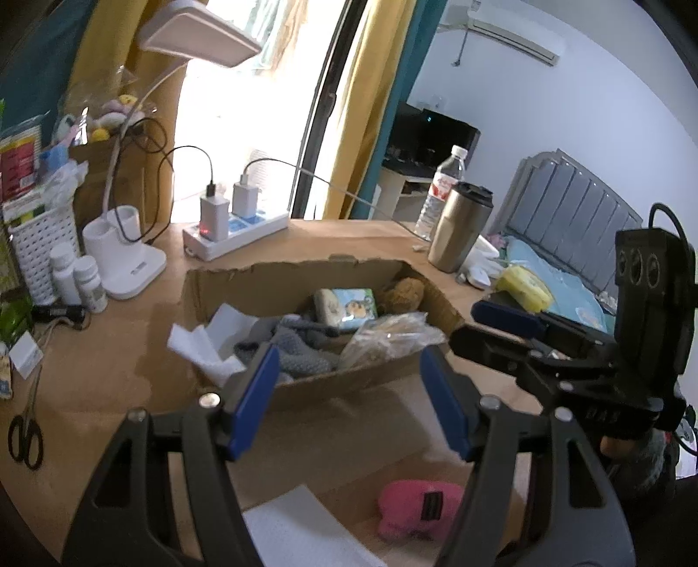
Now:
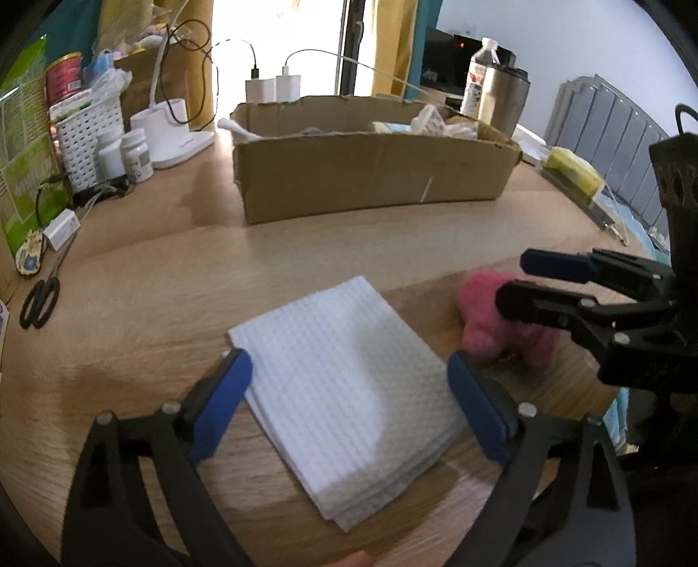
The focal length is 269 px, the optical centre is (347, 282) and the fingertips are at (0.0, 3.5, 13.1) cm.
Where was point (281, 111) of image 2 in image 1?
[231, 280]
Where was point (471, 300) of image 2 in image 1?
[387, 507]
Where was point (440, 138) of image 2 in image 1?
[381, 363]
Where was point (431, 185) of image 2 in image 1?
[370, 380]
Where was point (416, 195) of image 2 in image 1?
[355, 388]
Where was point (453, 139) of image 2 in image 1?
[394, 359]
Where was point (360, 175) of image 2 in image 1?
[304, 395]
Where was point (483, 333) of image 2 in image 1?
[393, 529]
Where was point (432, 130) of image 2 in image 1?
[374, 354]
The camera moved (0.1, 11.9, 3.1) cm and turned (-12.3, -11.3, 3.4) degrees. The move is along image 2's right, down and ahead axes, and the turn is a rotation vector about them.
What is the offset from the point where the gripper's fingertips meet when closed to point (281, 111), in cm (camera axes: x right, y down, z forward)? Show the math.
Match in image 1: (231, 280)
Lens distortion: too large to triangulate
Depth by eye ~ 22.1 cm
Right of the camera ~ -6.5 cm
Down from the camera ~ -16.9 cm
Offset = (right, down, depth) - fingertips = (-6.5, -16.9, 22.1) - (0.0, 3.5, 13.1) = (-6.5, -20.4, 9.0) cm
Is that point where the fingertips would close? no
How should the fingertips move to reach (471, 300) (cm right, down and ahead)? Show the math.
Match in image 1: (387, 507)
Lens distortion: too large to triangulate
Depth by eye ~ 13.4 cm
Right of the camera ~ 6.7 cm
Down from the camera ~ 1.0 cm
Offset = (right, down, depth) - fingertips = (6.7, 1.0, 13.4) - (0.0, 3.5, 13.1) = (6.7, -2.5, 0.3) cm
Is that point where the fingertips would close? no
